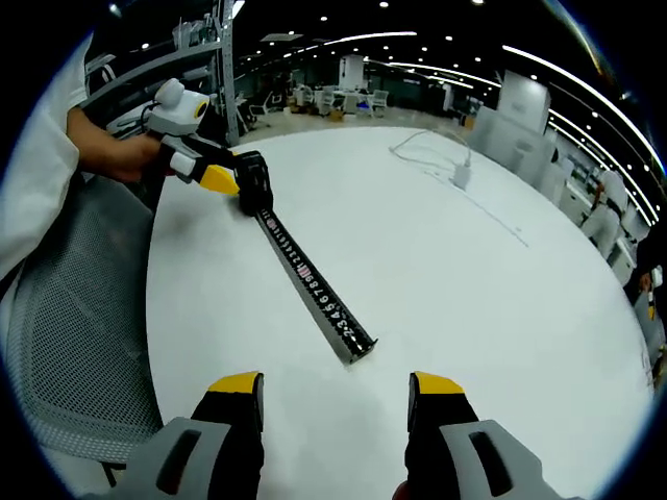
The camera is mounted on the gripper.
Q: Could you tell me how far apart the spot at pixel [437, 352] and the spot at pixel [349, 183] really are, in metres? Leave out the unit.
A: 0.306
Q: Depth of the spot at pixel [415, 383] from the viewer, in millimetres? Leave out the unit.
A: 89
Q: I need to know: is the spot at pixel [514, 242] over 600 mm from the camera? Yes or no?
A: no
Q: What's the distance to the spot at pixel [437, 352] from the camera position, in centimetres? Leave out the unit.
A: 17.8
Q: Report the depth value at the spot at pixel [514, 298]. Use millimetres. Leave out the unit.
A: 224
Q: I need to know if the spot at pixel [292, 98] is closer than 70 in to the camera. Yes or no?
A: no
